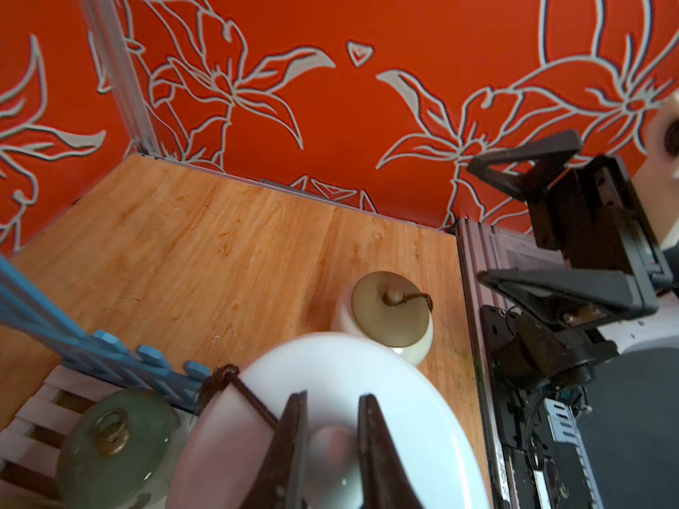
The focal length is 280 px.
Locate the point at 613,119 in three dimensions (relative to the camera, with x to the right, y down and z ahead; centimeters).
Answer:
(44.5, -20.6, 47.4)

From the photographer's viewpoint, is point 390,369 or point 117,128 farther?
point 117,128

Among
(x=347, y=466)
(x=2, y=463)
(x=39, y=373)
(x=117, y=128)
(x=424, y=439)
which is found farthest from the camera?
(x=117, y=128)

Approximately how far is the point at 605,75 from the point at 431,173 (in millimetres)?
280

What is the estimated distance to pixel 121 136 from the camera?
1.855 feet

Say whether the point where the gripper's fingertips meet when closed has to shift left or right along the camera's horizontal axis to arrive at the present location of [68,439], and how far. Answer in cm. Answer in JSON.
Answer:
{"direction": "left", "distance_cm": 21.1}

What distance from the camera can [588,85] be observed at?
44.4cm

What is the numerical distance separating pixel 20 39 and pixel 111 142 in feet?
0.65

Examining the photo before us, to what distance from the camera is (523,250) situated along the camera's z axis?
632mm

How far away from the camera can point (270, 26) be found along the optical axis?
1.487 ft

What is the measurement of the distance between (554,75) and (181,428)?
652 millimetres

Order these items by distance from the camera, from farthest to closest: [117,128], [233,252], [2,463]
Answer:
[117,128] > [233,252] > [2,463]

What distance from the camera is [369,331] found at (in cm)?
33.0

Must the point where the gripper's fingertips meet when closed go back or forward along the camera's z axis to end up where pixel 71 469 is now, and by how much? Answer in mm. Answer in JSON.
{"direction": "forward", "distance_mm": 113}

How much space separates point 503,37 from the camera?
1.376 feet

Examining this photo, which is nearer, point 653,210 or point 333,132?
point 653,210

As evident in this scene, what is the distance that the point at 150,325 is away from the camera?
1.269 ft

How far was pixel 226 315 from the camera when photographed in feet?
1.36

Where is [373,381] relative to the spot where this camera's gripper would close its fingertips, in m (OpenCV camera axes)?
(0.016, -0.002, 0.015)

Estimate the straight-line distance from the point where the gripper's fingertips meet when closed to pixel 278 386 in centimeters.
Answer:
2.2

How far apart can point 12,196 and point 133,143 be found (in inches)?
10.17

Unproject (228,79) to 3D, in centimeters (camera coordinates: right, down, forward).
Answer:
(-20.9, -30.9, 52.1)

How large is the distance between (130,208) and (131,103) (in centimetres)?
22.7

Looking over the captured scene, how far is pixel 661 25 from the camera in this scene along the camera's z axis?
0.39m

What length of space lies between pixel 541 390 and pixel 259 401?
1.559 ft

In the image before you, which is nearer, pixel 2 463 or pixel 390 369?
pixel 390 369

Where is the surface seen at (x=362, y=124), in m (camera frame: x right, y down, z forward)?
(0.044, -0.235, 0.546)
